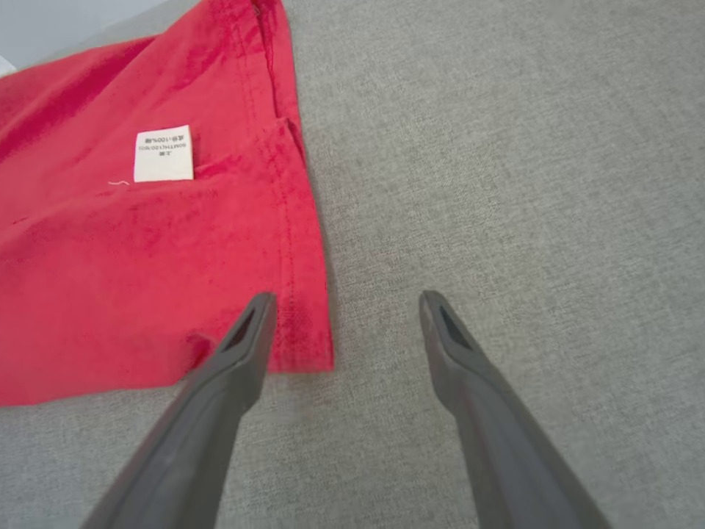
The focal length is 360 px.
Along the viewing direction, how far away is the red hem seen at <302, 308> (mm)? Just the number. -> 139
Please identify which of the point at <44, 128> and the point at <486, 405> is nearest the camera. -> point at <486, 405>
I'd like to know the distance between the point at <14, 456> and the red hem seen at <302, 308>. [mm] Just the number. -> 144
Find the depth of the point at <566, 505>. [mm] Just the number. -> 52
